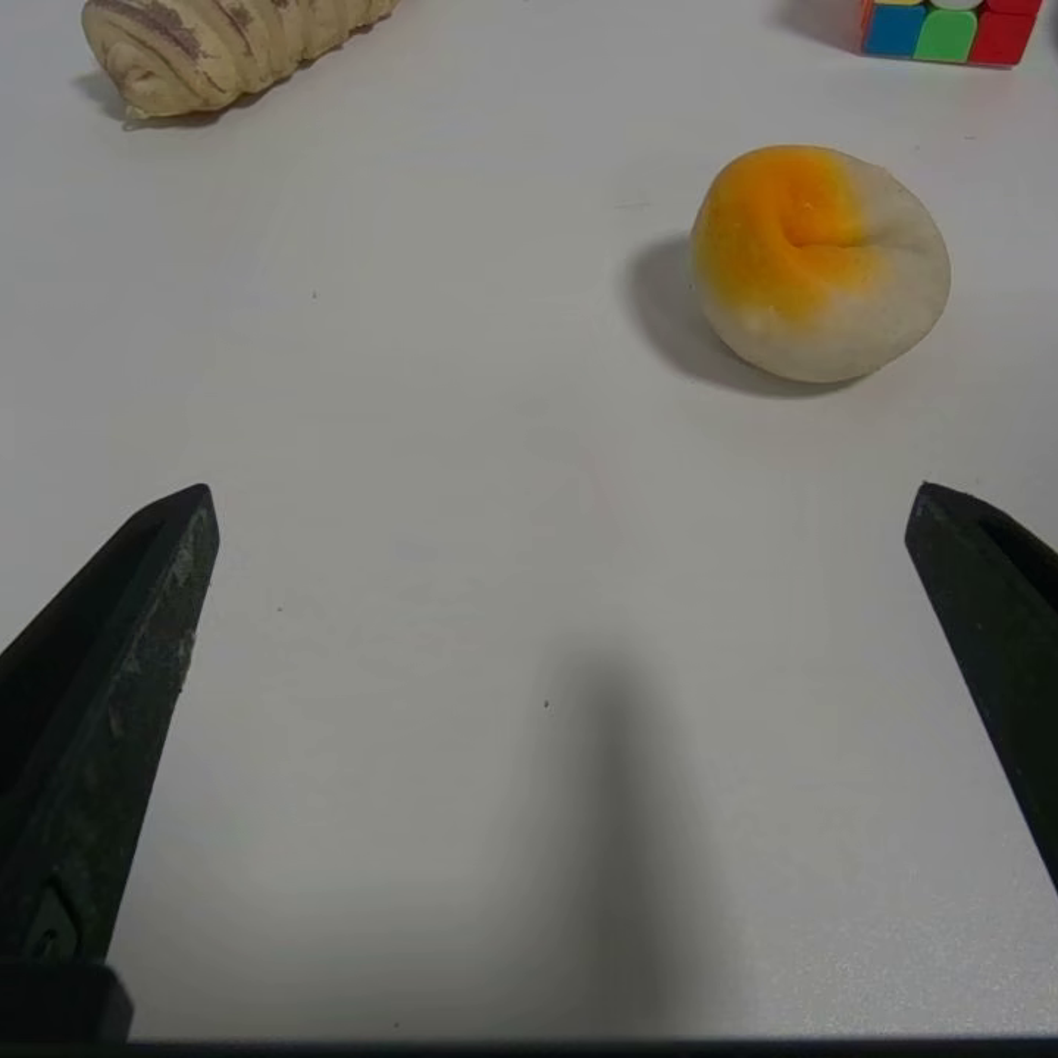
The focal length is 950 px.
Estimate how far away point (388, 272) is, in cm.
27.6
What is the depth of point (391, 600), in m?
0.208
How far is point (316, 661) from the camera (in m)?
0.199
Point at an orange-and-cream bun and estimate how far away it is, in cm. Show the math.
Position in the image: (817, 260)
Edges: (696, 221), (941, 315)
Size in the image = √((941 - 696)² + (315 - 221)²) = 262 px
Actual size ≈ 6.3 cm
Distance = focal length × actual size / size in the image = 950 × 6.3 / 262 = 22.8 cm
